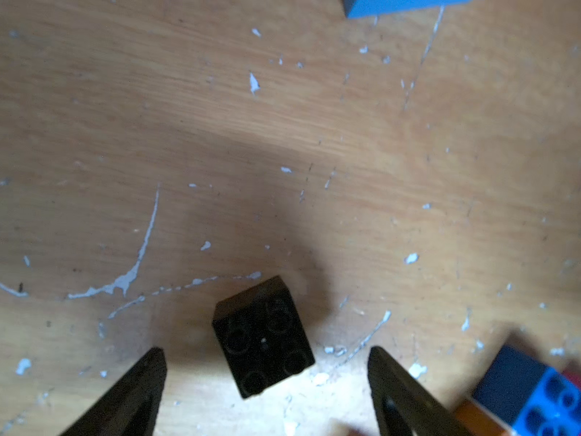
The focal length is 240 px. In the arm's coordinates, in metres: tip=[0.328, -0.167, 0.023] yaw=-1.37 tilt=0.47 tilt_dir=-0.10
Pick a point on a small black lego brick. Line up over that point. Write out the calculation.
Small black lego brick: at (262, 336)
Going straight down, the gripper lands at: (260, 358)
Error right in the image: about 0.001 m
Error up in the image: about 0.010 m
Image right, in the arm's axes = (cos(yaw), sin(yaw)) = (cos(-1.37), sin(-1.37)) = (0.199, -0.980)
Image up, in the arm's axes = (-sin(yaw), cos(yaw)) = (0.980, 0.199)
Move = error right * image right + error up * image up = 0.001 * (0.199, -0.980) + 0.010 * (0.980, 0.199) = (0.010, 0.001) m
Goal = tip + move = (0.328, -0.167) + (0.010, 0.001) = (0.338, -0.166) m
Distance to move = sqrt(0.010^2 + 0.001^2) = 0.010 m
Lined up already (within 0.02 m)? 0.010 < 0.02, so yes
